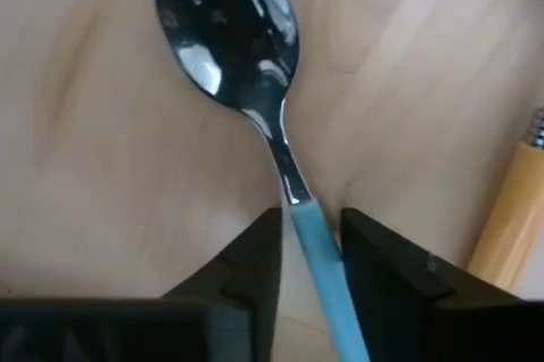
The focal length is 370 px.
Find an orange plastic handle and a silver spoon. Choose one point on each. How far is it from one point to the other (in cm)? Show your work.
Orange plastic handle: at (518, 215), depth ≈ 9.9 cm
Silver spoon: at (222, 1), depth ≈ 8.1 cm
Difference across the image ≈ 9.2 cm
Depth difference = 9.9 − 8.1 = 1.8 cm
Straight-line distance = √(difference across the image² + depth difference²) = √(9.2² + 1.8²) = 9.4 cm
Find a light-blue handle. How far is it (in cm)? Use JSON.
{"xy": [321, 249], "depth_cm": 10.4}
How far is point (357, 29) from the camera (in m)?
0.09
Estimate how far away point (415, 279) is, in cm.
6.4
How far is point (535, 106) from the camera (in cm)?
9.3
